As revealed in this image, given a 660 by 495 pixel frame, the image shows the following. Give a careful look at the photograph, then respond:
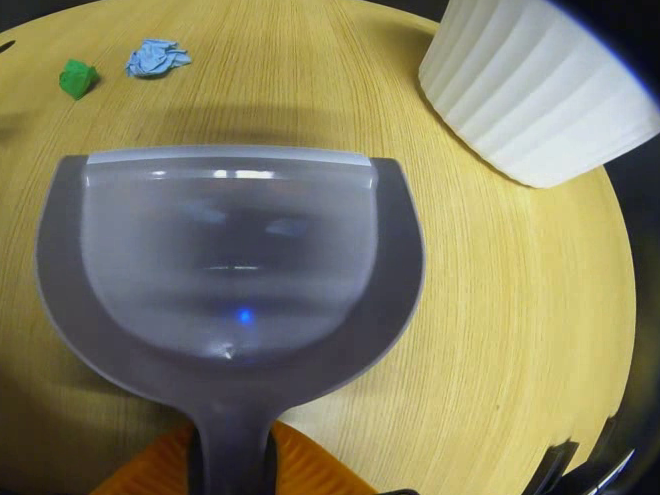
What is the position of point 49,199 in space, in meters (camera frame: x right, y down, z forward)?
(-0.127, -0.032, 0.106)

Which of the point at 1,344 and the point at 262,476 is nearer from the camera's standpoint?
the point at 262,476

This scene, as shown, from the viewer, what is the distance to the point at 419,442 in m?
0.164

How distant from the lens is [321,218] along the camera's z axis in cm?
17.4

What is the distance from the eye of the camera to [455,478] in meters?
0.161

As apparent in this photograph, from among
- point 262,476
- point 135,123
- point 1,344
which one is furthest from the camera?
point 135,123

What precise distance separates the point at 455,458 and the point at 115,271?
0.258 metres

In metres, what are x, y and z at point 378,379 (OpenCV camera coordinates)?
(0.033, 0.084, 0.170)

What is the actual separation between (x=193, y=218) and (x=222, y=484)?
14.2 centimetres

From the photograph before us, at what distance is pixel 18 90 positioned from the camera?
0.178 meters

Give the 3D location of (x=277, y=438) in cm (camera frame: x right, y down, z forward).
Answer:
(-1.6, 8.7, 10.7)

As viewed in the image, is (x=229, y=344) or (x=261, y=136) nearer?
(x=229, y=344)

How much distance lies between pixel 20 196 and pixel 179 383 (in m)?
0.200

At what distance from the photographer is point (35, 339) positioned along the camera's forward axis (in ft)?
0.408

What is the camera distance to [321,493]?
73 millimetres

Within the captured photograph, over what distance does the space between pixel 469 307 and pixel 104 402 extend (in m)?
0.239

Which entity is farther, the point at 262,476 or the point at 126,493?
the point at 262,476

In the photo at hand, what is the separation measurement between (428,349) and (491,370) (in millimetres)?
62

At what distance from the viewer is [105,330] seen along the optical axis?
0.117 meters

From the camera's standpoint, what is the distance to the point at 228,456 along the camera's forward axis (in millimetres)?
90

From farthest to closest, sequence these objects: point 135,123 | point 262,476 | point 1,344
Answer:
point 135,123, point 1,344, point 262,476

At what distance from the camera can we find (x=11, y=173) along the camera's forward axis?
6.00 inches

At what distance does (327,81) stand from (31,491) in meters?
0.438
